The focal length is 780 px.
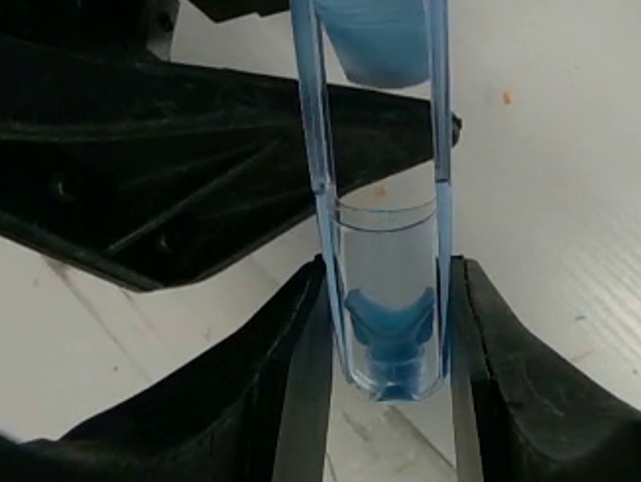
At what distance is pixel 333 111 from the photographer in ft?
0.473

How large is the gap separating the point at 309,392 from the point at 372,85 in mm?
58

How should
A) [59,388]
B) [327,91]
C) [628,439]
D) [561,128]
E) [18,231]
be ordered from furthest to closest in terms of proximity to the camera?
[59,388] > [561,128] > [18,231] > [327,91] > [628,439]

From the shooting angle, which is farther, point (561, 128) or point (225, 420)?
point (561, 128)

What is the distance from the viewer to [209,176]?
0.559ft

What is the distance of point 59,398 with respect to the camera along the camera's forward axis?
0.492m

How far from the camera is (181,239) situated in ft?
0.629

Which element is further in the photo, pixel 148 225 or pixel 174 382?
pixel 148 225

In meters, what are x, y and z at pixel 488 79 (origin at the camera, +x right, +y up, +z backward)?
(0.066, 0.063, -0.295)

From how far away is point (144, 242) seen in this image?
0.607 feet

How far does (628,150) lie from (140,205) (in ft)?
0.590

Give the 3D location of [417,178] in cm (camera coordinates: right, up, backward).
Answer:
(1.8, 1.2, -14.5)

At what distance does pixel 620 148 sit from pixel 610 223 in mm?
29

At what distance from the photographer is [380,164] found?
14.7 centimetres

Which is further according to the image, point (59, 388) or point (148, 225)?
point (59, 388)

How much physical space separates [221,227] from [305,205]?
0.023 meters

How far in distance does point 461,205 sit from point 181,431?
25.2 cm

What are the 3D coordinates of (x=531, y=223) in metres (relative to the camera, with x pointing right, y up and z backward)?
(0.083, 0.007, -0.300)

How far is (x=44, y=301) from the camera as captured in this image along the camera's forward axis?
1.567ft

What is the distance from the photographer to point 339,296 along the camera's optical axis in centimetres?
14.8

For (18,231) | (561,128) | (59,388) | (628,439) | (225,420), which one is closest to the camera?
(628,439)

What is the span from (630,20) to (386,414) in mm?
201

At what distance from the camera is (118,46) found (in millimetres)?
196
